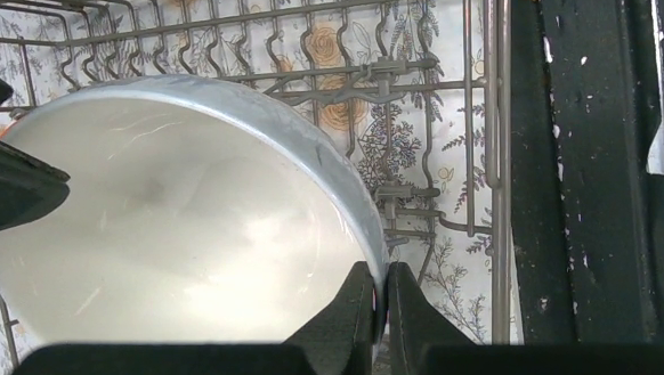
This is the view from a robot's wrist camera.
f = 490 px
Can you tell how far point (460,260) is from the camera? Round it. 13 inches
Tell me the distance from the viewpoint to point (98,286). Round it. 7 inches
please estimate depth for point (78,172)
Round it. 6 inches
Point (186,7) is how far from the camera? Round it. 16 inches
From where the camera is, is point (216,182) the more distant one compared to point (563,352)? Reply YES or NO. YES
